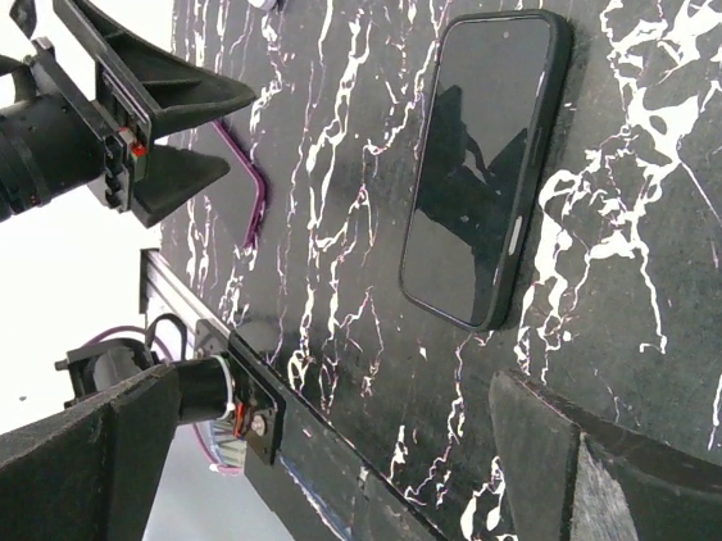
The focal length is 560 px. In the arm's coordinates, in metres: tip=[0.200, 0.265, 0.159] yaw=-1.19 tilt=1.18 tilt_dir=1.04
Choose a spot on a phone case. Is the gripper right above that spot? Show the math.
Phone case: at (546, 105)
Spot straight below the gripper: (622, 343)
Offset right in the image ≈ -0.030 m
Offset up in the image ≈ 0.103 m
Image right, in the arm's axes = (cos(yaw), sin(yaw)) = (cos(-1.19), sin(-1.19)) = (0.372, -0.928)
Image up, in the arm's axes = (-sin(yaw), cos(yaw)) = (0.928, 0.372)
Move = offset right × image right + offset up × image up = -0.030 × (0.372, -0.928) + 0.103 × (0.928, 0.372) = (0.084, 0.066) m
Goal = tip + move = (0.200, 0.265) + (0.084, 0.066) = (0.284, 0.331) m
Length of the move = √(0.084² + 0.066²) = 0.107 m
Lined up (within 0.02 m)? 0.107 ≥ 0.02, so no
